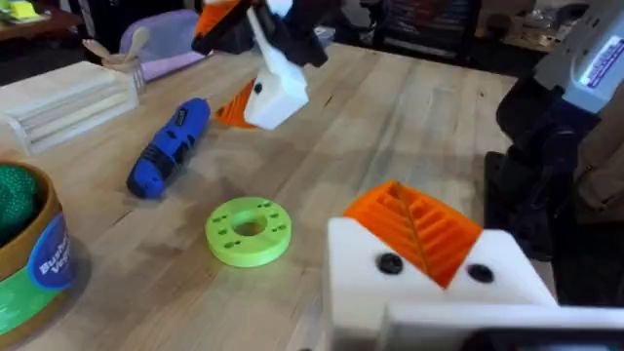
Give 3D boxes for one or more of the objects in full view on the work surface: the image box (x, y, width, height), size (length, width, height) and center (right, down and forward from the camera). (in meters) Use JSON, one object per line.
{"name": "lime green plastic ring", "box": [206, 197, 86, 70], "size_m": [0.084, 0.083, 0.022], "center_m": [-0.066, 0.062, 0.370]}

